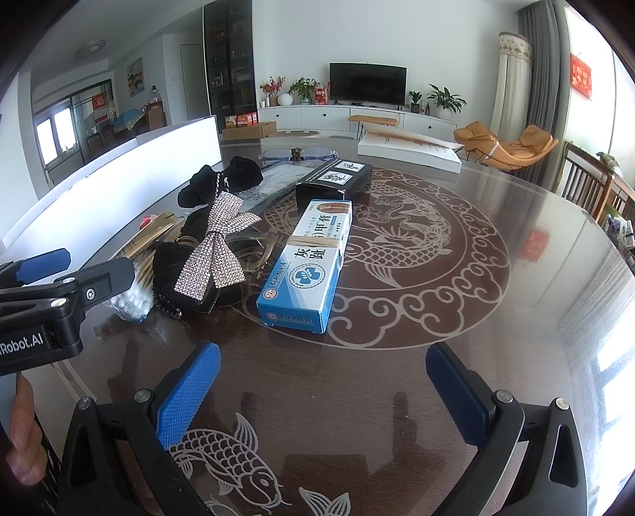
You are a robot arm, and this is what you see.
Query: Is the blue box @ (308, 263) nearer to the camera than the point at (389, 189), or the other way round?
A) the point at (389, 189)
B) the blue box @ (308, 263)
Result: B) the blue box @ (308, 263)
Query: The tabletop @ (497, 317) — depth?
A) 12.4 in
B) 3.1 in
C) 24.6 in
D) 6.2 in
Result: D) 6.2 in
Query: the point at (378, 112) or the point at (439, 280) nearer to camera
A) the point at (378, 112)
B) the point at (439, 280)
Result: B) the point at (439, 280)
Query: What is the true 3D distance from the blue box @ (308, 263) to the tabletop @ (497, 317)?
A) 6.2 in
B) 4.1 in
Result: A) 6.2 in
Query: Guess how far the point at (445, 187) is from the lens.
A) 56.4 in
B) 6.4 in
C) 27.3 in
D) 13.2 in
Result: D) 13.2 in
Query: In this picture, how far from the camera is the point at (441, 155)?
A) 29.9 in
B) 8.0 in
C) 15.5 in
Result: C) 15.5 in
